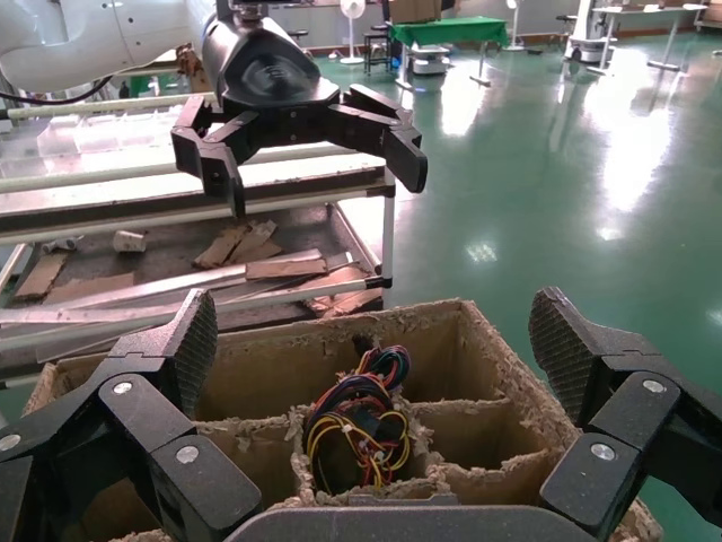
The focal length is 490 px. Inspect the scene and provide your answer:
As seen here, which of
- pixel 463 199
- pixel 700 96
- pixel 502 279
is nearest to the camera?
pixel 502 279

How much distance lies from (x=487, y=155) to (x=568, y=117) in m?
1.257

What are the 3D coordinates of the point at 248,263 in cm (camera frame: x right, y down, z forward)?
(-36.9, -2.4, 159.9)

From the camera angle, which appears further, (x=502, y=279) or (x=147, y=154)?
(x=502, y=279)

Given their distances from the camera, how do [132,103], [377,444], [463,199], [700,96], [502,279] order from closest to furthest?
1. [377,444]
2. [132,103]
3. [502,279]
4. [463,199]
5. [700,96]

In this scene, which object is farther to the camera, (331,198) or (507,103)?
(507,103)

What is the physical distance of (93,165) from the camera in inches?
49.50

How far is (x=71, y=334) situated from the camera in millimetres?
1268

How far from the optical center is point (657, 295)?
2.277 m

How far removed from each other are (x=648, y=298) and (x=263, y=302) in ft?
5.852

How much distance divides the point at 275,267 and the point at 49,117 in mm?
906

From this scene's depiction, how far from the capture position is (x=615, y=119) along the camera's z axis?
14.599ft

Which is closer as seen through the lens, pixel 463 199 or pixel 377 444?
pixel 377 444

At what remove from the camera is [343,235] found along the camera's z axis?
5.854ft

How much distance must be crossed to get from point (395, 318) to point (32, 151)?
4.435ft

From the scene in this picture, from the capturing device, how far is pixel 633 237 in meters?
2.715

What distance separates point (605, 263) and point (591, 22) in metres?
5.350

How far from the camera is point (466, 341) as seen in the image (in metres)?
0.493

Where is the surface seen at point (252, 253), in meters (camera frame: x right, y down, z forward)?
(-0.376, -0.060, 1.679)

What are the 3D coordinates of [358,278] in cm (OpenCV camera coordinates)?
(-1.1, 2.3, 152.7)

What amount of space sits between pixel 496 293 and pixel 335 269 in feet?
3.319

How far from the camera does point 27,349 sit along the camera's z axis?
1264 millimetres

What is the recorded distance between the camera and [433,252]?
2.605 metres
